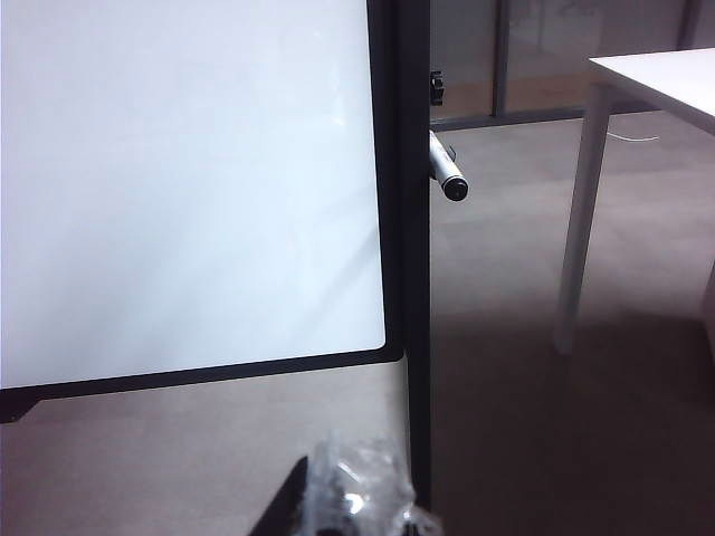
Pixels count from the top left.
1. How far does the camera sit from the surface at <669, 202>? Reply in plain English.
Somewhere near 2244 millimeters.
2. How far does the camera sit from the surface at <159, 489>? Reply in plain English.
Somewhere near 1225 millimeters.
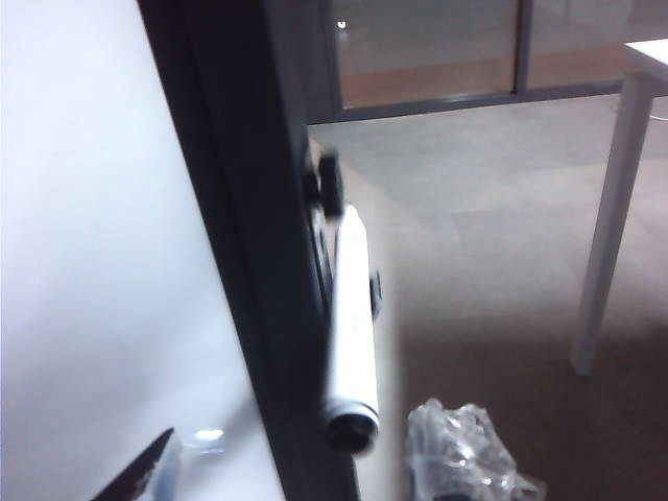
3. How far does the camera sit from the surface at <426, 206>? Reply in plain English.
Somewhere near 1984 millimeters.
4. How far does the camera sit from the surface at <564, 208>? Reply in plain English.
Somewhere near 1864 millimeters.
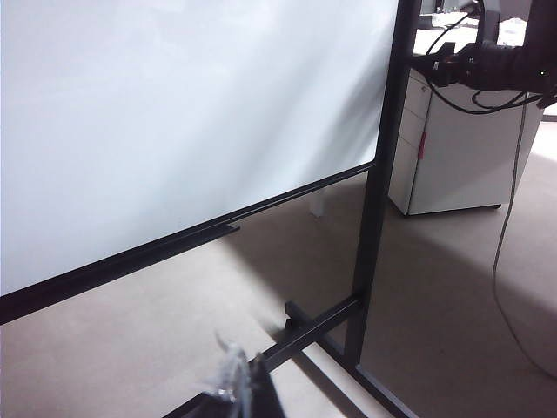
5. How far does the camera sit from the surface at <526, 278>? Reply in plain English.
Somewhere near 1548 millimeters.
6. How far does the camera sit from the surface at <92, 333>? Reply in plain English.
Somewhere near 1328 millimeters.
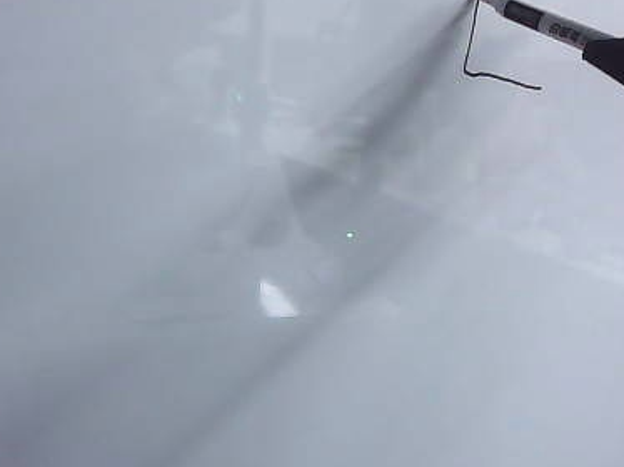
7. How far does the camera sit from the surface at <384, 337>? Reply in plain English.
Somewhere near 576 millimeters.
8. How far does the camera sit from the surface at <359, 439>? Reply in plain English.
Somewhere near 597 millimeters.
